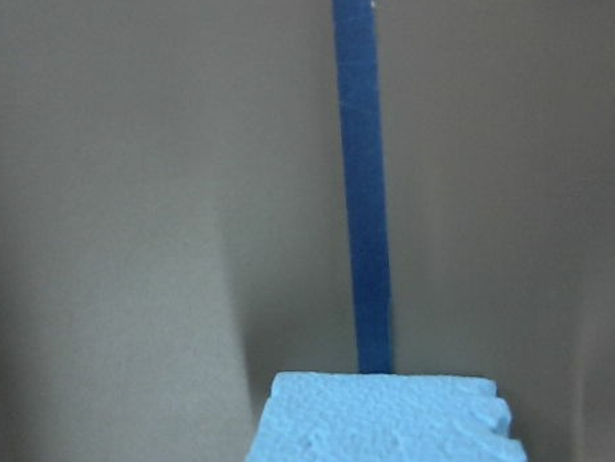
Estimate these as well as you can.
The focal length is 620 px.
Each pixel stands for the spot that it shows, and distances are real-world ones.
The spot at pixel (56, 300) and the spot at pixel (228, 248) are 51 mm apart.
From the spot at pixel (197, 332) to the spot at pixel (293, 377) it is 29 mm.
The distance between the lens and the spot at pixel (293, 377) is 164 mm.
From the spot at pixel (153, 296) to the spot at pixel (187, 325) it is 12 mm.
The spot at pixel (101, 55) lies at roughly 161 mm from the camera.
The estimated depth of the spot at pixel (228, 248) from the camera is 165 mm.
